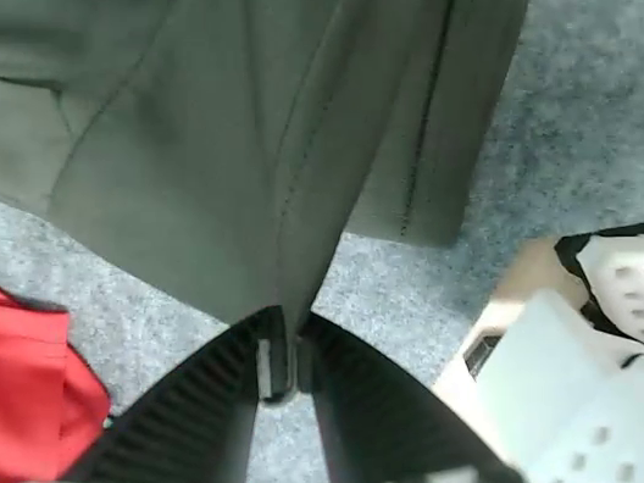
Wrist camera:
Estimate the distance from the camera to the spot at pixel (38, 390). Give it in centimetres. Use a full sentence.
Along the camera's viewing axis, the spot at pixel (38, 390) is 19.2 cm out.
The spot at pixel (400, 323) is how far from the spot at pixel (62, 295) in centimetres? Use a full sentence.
Measured point to point, the spot at pixel (62, 295) and the spot at pixel (400, 323) are 12.2 cm apart.
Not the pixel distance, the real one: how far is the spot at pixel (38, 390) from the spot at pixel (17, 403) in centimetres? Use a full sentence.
A straight line from the spot at pixel (38, 390) to the spot at pixel (17, 403) would be 0.7 cm long.
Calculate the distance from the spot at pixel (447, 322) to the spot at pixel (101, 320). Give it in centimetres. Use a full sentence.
The segment joining the spot at pixel (447, 322) and the spot at pixel (101, 320) has a length of 12.6 cm.
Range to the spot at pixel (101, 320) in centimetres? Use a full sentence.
The range from the camera to the spot at pixel (101, 320) is 20.2 cm.
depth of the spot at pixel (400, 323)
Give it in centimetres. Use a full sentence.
By my estimate, the spot at pixel (400, 323) is 20.1 cm from the camera.
